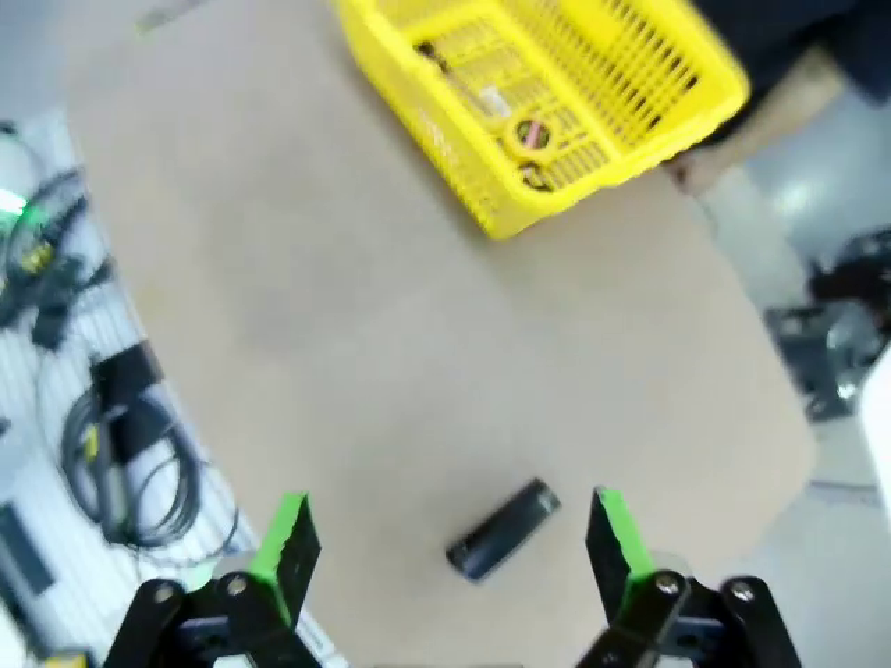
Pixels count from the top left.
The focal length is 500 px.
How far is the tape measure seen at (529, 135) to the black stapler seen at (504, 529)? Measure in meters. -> approx 0.396 meters
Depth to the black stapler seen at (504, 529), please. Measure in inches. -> It's 17.0 inches away.
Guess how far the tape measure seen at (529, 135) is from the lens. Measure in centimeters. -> I'd estimate 49.9 centimeters.
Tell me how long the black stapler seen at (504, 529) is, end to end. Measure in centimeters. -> I'd guess 11.4 centimeters.
